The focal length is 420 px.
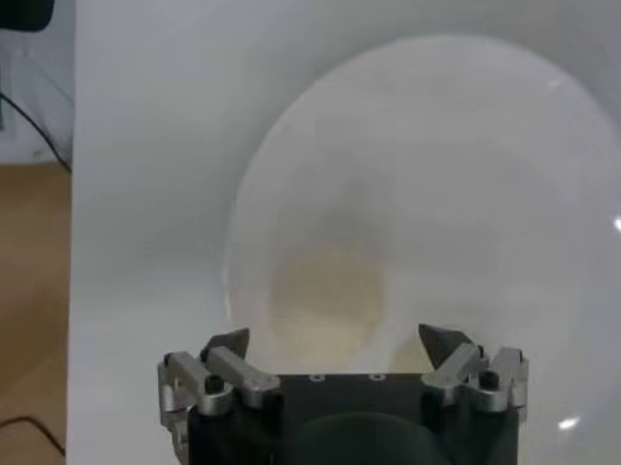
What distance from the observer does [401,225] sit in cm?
29.8

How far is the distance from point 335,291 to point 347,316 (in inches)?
0.81

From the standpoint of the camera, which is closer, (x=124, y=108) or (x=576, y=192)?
(x=124, y=108)

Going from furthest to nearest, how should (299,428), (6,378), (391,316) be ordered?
1. (6,378)
2. (391,316)
3. (299,428)

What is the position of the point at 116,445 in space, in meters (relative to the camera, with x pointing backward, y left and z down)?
(-0.285, 0.134, 0.147)

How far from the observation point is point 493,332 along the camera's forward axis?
0.312 meters

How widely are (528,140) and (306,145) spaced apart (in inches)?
6.42

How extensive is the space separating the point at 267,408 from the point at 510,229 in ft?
0.791

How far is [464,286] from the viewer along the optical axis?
0.308 m

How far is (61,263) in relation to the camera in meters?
0.980

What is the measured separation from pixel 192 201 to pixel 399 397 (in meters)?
0.191

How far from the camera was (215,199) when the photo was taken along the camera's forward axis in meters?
0.285

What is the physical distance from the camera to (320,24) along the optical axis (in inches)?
11.28

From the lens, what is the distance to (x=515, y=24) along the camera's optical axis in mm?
305

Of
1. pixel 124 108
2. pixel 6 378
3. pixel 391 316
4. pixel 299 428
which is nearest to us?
pixel 299 428

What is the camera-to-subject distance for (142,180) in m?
0.278

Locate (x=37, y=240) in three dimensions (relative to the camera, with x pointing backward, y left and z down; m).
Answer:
(-0.970, 0.633, 0.019)

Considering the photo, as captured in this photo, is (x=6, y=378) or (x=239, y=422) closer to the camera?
(x=239, y=422)

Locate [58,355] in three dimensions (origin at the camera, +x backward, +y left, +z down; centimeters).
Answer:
(-99.4, 60.2, 29.5)

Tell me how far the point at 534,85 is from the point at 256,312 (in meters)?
0.246

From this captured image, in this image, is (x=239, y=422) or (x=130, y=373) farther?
(x=130, y=373)

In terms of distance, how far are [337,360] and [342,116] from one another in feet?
0.555

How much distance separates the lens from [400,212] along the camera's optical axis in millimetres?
297
